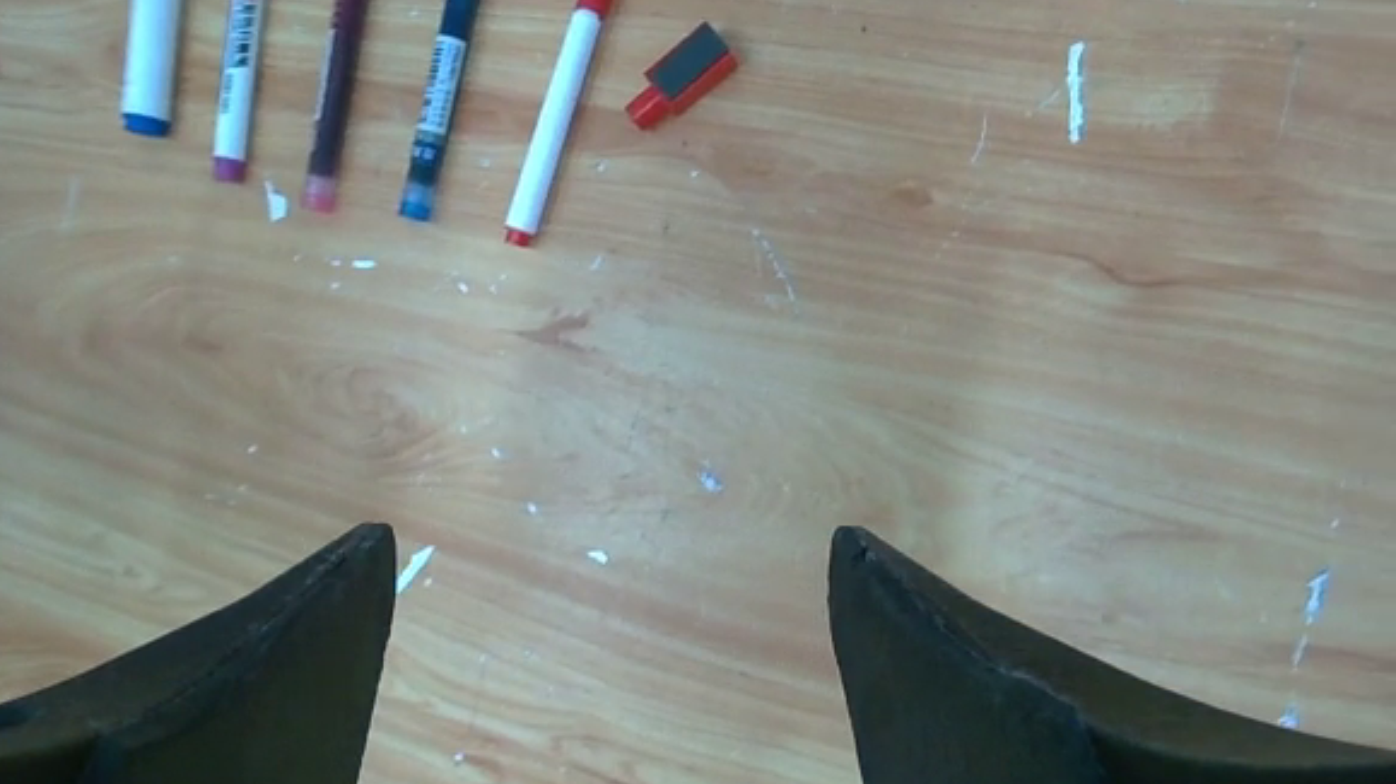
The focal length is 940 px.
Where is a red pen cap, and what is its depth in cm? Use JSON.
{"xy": [702, 61], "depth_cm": 26.5}
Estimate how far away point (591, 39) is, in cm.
28.0
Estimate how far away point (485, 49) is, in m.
0.298
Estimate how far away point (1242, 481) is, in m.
0.238
